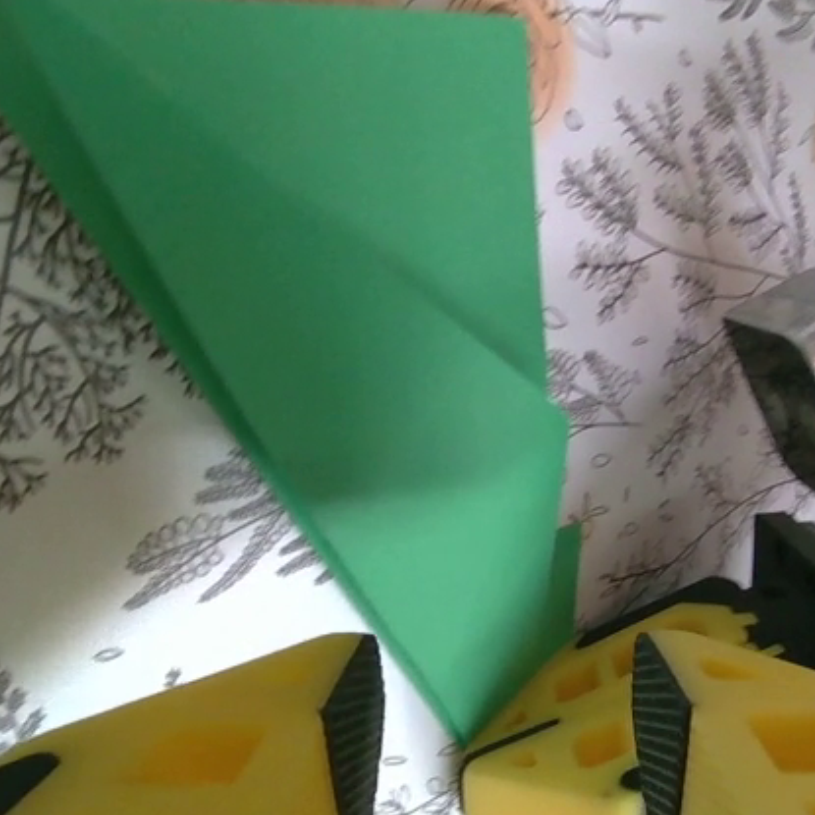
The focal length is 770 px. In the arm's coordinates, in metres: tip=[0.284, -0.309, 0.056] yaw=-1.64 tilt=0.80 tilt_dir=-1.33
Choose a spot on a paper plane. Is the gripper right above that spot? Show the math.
Paper plane: pixel (311, 305)
Going straight down, the gripper lands at: (337, 565)
Offset right in the image ≈ -0.003 m
Offset up in the image ≈ 0.041 m
Image right, in the arm's axes = (cos(yaw), sin(yaw)) = (cos(-1.64), sin(-1.64)) = (-0.069, -0.998)
Image up, in the arm's axes = (-sin(yaw), cos(yaw)) = (0.998, -0.069)
Move = offset right × image right + offset up × image up = -0.003 × (-0.069, -0.998) + 0.041 × (0.998, -0.069) = (0.041, 0.000) m
Goal = tip + move = (0.284, -0.309) + (0.041, 0.000) = (0.325, -0.309) m
Length of the move = √(0.041² + 0.000²) = 0.041 m
Lined up (within 0.02 m)? 0.041 ≥ 0.02, so no
